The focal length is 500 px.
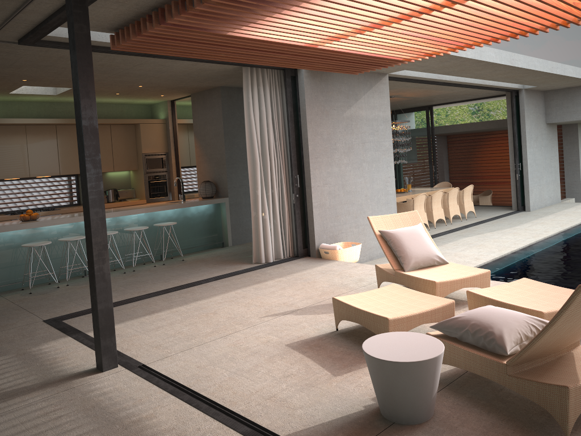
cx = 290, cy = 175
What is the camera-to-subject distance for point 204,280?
6660 mm

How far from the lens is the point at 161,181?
34.8 ft

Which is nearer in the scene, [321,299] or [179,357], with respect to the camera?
[179,357]

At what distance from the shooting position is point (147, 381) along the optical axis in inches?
141

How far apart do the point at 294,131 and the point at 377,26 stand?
118 inches

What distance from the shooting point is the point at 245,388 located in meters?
3.42

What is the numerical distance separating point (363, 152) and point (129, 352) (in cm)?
539

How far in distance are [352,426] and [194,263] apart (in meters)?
5.33

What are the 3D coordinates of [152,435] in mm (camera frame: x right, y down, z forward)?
(-784, 1480, 2857)

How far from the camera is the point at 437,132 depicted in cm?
1678

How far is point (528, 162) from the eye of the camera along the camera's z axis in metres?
13.4

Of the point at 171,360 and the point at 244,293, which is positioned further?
the point at 244,293

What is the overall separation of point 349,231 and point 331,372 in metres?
4.76

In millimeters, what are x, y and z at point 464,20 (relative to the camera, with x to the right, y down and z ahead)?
(1768, -1577, 5080)

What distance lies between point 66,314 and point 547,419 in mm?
4741

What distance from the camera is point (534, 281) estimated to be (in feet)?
14.7

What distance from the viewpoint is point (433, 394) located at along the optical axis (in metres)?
2.83

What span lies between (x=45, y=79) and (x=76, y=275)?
2.94 meters

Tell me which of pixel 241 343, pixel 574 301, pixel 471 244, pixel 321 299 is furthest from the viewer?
pixel 471 244

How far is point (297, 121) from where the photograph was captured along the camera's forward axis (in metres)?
7.83

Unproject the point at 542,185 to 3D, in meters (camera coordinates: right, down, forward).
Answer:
(7.04, 0.28, 14.01)

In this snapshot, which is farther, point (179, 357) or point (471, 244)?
point (471, 244)

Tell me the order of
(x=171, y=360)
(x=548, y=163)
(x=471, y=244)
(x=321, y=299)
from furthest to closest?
(x=548, y=163)
(x=471, y=244)
(x=321, y=299)
(x=171, y=360)
